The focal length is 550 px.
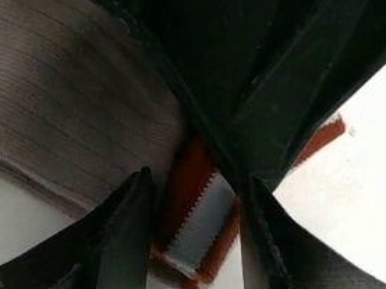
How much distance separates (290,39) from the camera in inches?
4.53

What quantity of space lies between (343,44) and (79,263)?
0.073m

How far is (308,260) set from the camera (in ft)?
0.291

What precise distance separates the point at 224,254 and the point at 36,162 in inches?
2.40

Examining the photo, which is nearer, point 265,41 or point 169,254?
point 265,41

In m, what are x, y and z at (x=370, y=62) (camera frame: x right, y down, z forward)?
(0.040, -0.019, 0.121)

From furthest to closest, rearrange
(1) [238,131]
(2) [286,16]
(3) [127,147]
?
(3) [127,147], (1) [238,131], (2) [286,16]

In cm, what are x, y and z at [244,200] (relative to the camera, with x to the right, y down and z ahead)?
(1.2, 1.3, 12.4)

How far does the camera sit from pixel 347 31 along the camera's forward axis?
11.7cm

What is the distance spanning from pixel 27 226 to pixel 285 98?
0.076 m

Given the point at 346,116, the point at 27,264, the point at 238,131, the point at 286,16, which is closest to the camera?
the point at 27,264

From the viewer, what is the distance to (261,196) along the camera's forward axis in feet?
0.409

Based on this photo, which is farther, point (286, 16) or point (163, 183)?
point (163, 183)

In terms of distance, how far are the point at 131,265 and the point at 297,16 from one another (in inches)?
2.39

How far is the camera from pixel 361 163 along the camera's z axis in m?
0.203

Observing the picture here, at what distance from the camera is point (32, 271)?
84 mm

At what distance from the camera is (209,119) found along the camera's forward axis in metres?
0.130

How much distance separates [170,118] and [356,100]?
0.077 meters

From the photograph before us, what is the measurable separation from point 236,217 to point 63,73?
0.212 ft

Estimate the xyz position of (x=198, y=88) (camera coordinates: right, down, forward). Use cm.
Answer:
(0.1, -1.3, 12.2)

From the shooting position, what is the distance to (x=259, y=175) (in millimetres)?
149

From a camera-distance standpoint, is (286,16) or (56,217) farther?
(56,217)

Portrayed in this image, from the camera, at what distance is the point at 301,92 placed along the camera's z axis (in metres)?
0.130
